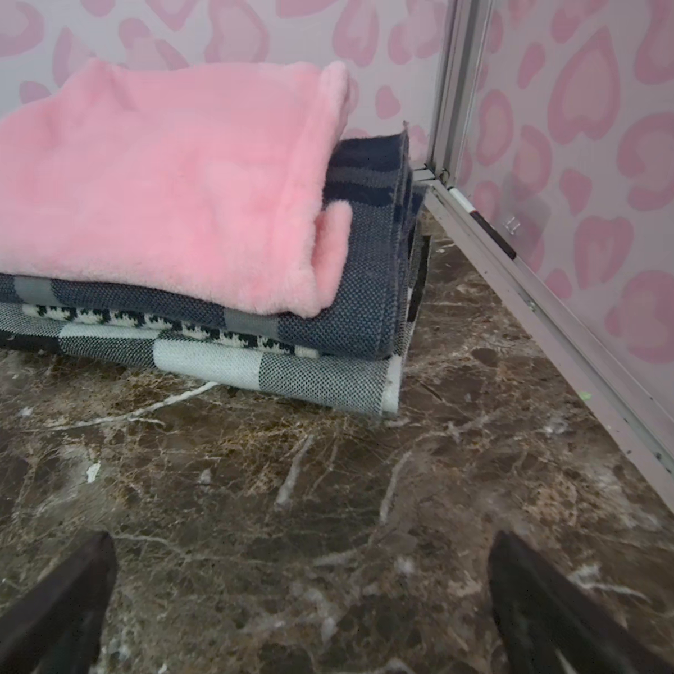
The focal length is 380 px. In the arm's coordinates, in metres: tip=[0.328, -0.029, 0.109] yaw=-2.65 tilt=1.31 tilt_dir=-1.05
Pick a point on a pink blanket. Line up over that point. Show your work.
Pink blanket: at (151, 178)
Going straight down, the gripper lands at: (320, 650)
Error right in the picture: about -0.072 m
Error up in the picture: about 0.150 m
Picture right, in the arm's axes = (cos(yaw), sin(yaw)) = (cos(-2.65), sin(-2.65)) = (-0.882, -0.472)
Picture up, in the arm's axes = (-sin(yaw), cos(yaw)) = (0.472, -0.882)
Move = error right * picture right + error up * picture up = -0.072 * (-0.882, -0.472) + 0.150 * (0.472, -0.882) = (0.134, -0.098) m
New position = tip + move = (0.328, -0.029) + (0.134, -0.098) = (0.462, -0.127) m
Distance to move = sqrt(0.134^2 + (-0.098)^2) = 0.166 m
Already lined up (within 0.02 m)? 0.166 >= 0.02, so no
